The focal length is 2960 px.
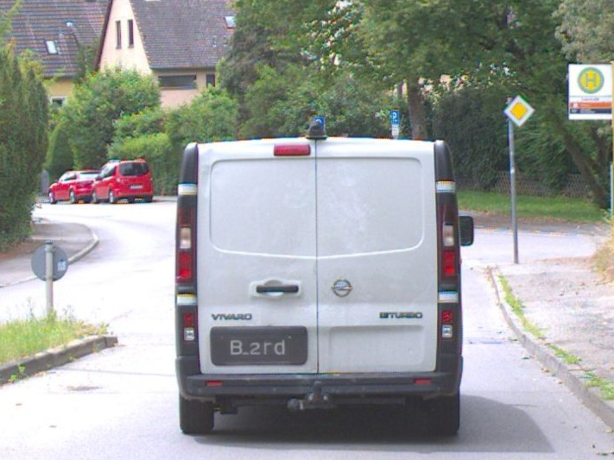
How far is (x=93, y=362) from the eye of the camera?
96.2 feet

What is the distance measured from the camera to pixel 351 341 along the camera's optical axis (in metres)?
18.2

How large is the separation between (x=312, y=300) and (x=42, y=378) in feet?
27.2

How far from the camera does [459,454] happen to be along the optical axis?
18.4 meters

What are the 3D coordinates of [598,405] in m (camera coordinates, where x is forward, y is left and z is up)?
(22.76, -2.25, -1.34)

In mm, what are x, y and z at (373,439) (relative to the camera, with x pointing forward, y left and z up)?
(19530, -439, -1376)

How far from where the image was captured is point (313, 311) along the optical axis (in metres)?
18.2

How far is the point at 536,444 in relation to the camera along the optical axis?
62.8ft

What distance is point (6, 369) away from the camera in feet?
82.6

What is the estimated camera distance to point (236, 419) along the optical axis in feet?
62.7

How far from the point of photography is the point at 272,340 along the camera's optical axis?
1819 centimetres

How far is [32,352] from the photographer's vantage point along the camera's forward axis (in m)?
26.8

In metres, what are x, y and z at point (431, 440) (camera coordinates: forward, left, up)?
(19.35, -0.82, -1.37)
